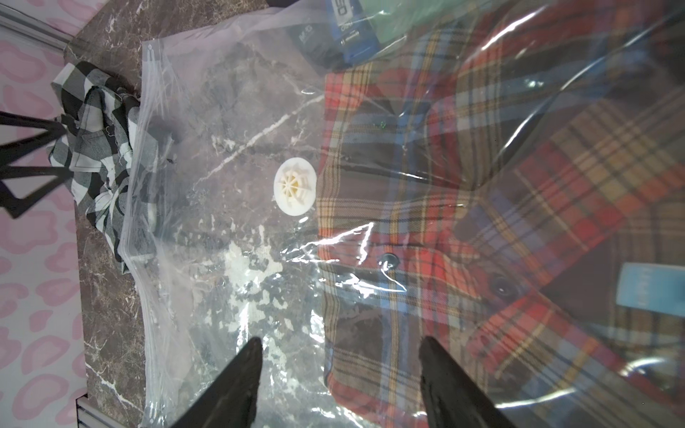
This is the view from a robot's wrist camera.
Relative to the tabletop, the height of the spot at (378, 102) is 0.04 m.
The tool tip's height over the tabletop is 0.12 m.
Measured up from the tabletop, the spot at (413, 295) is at 0.03 m.
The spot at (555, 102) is 0.05 m above the tabletop.
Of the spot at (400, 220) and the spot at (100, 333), the spot at (400, 220) is higher.
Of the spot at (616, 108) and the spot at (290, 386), the spot at (290, 386) is lower.
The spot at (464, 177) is 0.04 m above the tabletop.
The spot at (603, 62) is 0.05 m above the tabletop.
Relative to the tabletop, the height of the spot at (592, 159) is 0.05 m.
